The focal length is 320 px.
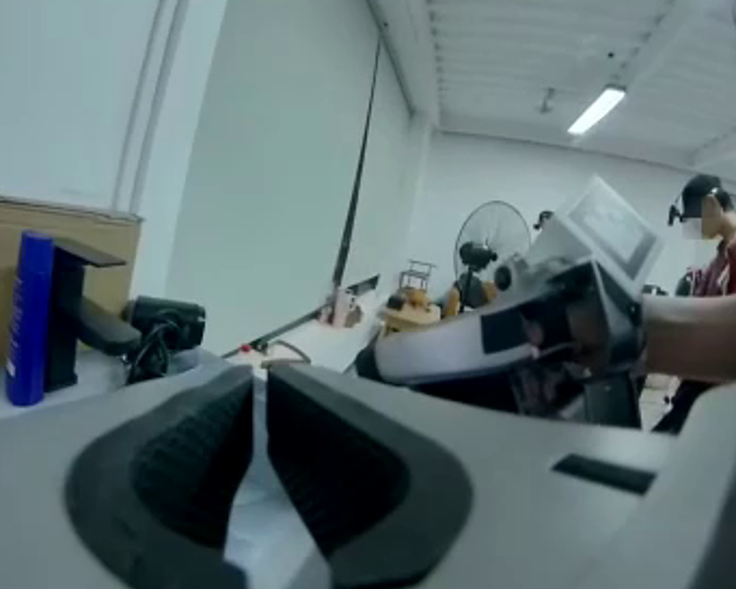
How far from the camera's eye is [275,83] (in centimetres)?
93.3

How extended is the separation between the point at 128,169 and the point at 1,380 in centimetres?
33.2

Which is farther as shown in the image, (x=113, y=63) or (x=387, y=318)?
(x=387, y=318)

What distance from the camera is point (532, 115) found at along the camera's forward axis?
360.3 centimetres

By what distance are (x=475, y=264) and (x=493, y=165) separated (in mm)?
2557

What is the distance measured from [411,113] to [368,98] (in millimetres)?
1874

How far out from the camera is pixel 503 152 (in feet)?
13.33

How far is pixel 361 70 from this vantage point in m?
1.73

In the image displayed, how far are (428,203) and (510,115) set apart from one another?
150.9cm

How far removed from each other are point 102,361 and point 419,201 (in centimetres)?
397.3

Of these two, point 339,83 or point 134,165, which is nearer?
point 134,165

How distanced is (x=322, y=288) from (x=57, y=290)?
1.81 metres

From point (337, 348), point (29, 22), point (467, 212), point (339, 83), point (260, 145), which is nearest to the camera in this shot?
point (29, 22)

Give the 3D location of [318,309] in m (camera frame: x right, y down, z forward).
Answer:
(-0.309, 0.102, 2.112)

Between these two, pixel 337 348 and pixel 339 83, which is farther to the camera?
pixel 337 348

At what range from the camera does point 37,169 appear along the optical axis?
0.769ft

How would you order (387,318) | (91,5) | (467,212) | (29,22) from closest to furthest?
1. (29,22)
2. (91,5)
3. (387,318)
4. (467,212)

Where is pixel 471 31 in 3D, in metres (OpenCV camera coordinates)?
(1.018, -2.052, 2.221)

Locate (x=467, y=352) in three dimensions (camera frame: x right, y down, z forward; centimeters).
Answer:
(4.6, 2.7, 16.0)

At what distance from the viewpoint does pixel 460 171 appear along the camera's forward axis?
4.12 meters

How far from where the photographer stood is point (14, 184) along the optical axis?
212 mm

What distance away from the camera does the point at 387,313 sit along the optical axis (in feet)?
9.11

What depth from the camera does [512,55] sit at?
2.48 m
